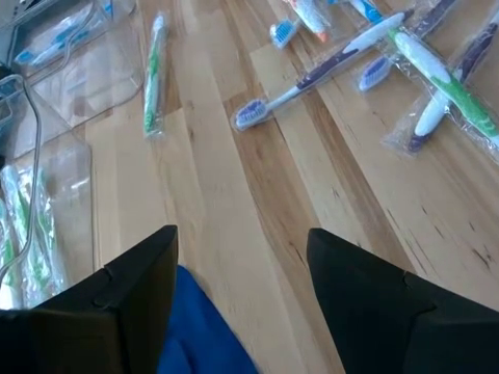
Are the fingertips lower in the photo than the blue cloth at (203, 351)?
no
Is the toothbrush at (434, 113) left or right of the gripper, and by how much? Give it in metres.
right 0.151 metres
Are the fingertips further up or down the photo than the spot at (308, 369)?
up
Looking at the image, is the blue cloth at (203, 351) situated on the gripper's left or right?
left
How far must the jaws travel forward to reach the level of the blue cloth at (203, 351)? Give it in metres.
0.091 metres
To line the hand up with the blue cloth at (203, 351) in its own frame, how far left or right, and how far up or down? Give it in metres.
left 0.019 metres, down 0.138 metres
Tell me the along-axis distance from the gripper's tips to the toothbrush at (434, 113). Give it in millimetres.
155 millimetres
